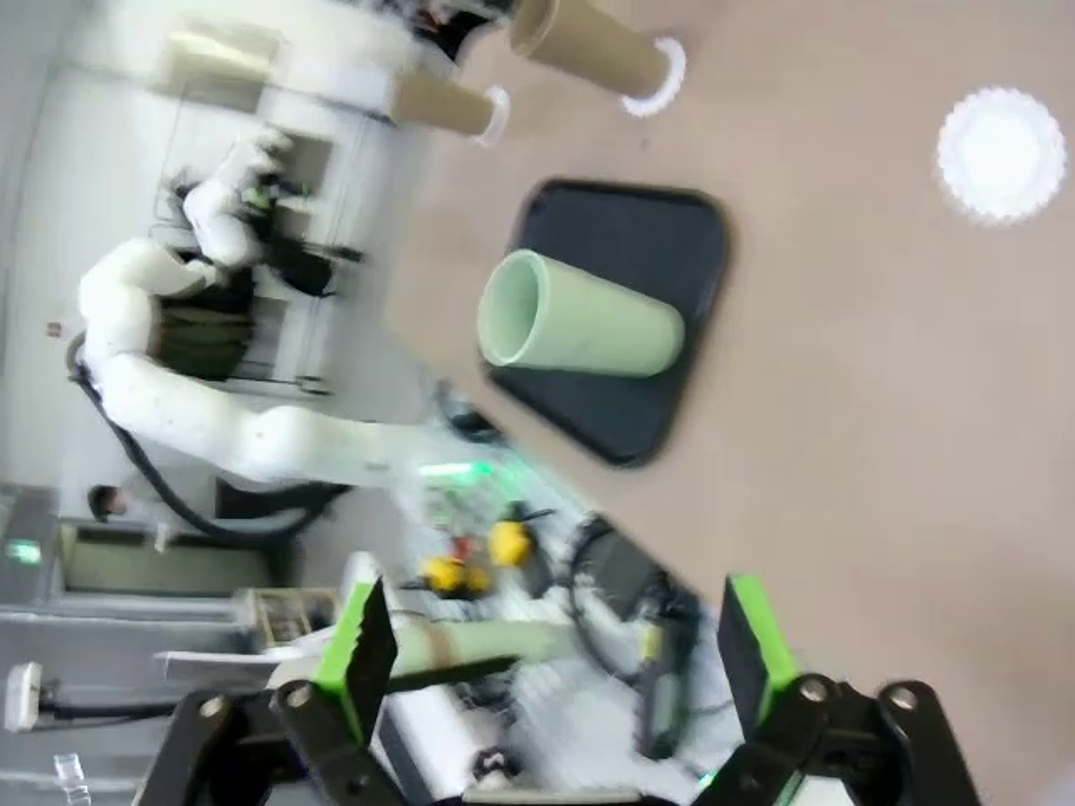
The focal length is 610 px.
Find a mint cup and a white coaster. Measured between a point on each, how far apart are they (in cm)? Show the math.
Mint cup: pixel (550, 314), depth ≈ 42.9 cm
White coaster: pixel (640, 108), depth ≈ 59.2 cm
Difference across the image ≈ 27.8 cm
Depth difference = 59.2 − 42.9 = 16.3 cm
Straight-line distance = √(difference across the image² + depth difference²) = √(27.8² + 16.3²) = 32.2 cm
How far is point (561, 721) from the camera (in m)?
0.815
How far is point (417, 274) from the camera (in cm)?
102.1
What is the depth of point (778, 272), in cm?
45.2
